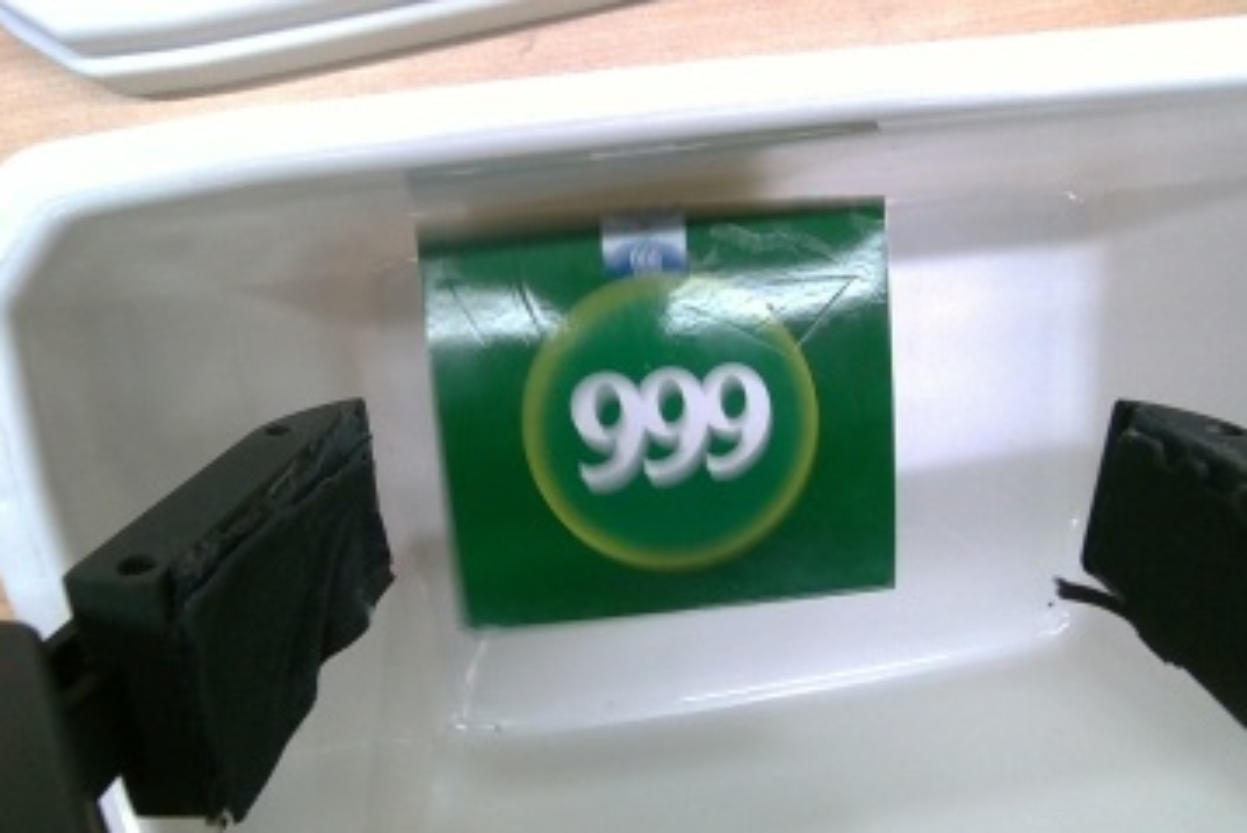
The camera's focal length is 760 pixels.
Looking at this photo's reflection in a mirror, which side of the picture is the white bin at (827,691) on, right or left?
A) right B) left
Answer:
B
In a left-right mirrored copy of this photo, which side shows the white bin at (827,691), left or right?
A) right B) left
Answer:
B
